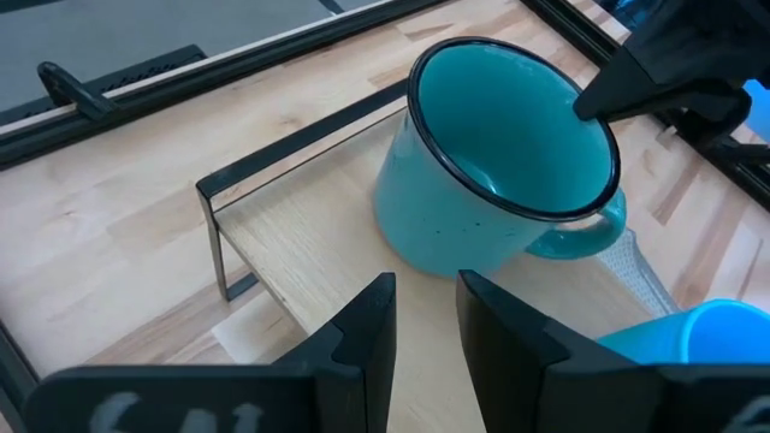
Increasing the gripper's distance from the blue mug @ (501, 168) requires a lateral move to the left.
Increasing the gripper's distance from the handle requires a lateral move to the left.
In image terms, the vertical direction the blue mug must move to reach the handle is down.
